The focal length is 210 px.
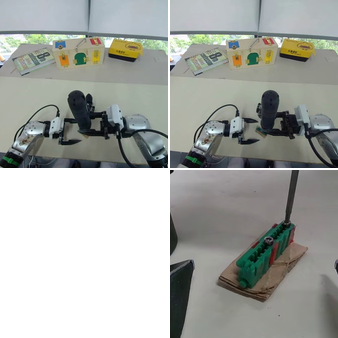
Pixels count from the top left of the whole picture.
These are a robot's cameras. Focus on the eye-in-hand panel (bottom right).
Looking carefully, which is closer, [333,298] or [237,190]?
[333,298]

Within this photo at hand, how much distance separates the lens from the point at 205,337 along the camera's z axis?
0.087 m

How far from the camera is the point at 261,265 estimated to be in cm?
10.1

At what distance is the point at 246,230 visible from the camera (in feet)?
0.462

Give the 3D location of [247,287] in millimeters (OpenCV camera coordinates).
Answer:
(-3, 16, 103)

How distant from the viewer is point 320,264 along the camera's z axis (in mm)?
119

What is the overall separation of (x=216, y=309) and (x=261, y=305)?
2.1cm

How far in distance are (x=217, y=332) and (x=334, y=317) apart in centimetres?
5.3

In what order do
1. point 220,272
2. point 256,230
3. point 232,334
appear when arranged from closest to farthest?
point 232,334
point 220,272
point 256,230

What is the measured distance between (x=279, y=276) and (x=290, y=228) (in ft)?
0.096

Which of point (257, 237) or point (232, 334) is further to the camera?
point (257, 237)

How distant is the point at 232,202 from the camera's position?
0.167 m

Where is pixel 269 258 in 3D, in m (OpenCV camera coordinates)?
(0.008, 0.002, 0.107)

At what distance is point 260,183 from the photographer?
0.193 m

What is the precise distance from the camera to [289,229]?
4.71 inches

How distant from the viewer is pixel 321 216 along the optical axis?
0.510 feet

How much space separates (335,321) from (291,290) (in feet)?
0.079

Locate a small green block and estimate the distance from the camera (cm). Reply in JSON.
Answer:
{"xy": [266, 254], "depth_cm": 10.4}
